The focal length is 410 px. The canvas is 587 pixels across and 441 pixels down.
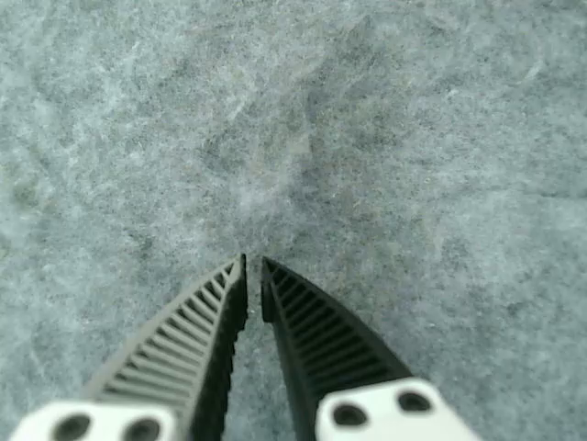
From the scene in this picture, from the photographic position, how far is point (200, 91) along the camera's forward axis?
0.153 metres

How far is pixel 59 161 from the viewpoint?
5.82 inches

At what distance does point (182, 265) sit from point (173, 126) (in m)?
0.051

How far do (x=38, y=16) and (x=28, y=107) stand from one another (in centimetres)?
3.8

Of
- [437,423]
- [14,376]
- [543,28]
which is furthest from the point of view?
[543,28]

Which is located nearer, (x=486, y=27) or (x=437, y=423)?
(x=437, y=423)

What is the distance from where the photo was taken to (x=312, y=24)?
6.27 inches

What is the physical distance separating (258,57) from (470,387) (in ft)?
0.448

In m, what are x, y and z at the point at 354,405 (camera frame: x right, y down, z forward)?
(0.011, 0.032, 0.074)

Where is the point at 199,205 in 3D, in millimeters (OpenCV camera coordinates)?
(-33, -6, 145)

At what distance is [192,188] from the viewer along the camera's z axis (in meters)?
0.146

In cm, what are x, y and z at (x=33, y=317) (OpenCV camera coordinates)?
(-8.5, 3.1, 13.7)

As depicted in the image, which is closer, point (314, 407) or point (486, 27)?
point (314, 407)

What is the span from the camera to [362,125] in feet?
0.495

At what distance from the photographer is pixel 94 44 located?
0.515ft

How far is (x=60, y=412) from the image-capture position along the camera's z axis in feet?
0.236

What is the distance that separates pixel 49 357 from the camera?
13.5cm

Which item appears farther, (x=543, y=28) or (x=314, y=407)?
(x=543, y=28)

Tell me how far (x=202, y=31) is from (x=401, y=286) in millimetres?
119

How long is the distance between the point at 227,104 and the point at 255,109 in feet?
0.035

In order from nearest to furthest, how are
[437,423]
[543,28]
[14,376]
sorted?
[437,423]
[14,376]
[543,28]

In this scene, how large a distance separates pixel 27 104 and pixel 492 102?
171 millimetres

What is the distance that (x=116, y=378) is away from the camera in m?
0.086
